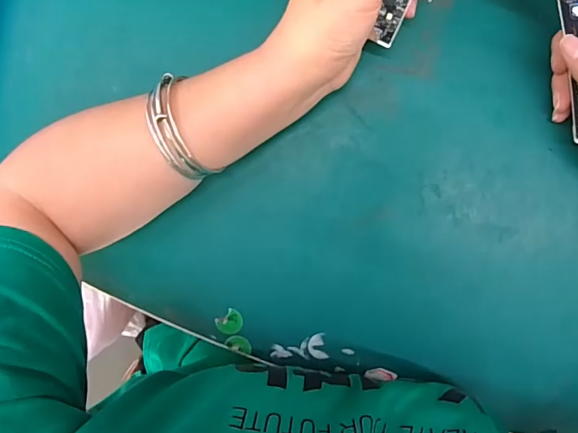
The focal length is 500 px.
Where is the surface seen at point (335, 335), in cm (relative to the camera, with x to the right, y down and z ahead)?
(3.2, 8.3, 33.6)

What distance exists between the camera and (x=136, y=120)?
0.938ft

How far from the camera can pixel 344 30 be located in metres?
0.250

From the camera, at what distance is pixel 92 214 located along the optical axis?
28.7 centimetres

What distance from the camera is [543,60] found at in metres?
0.298

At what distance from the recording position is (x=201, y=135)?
0.924 ft

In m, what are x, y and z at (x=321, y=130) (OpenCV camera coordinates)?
(0.022, -0.056, 0.323)

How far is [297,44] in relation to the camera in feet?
0.856

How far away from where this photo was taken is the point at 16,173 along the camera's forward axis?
11.05 inches

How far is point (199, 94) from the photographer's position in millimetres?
279

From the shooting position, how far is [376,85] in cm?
31.9
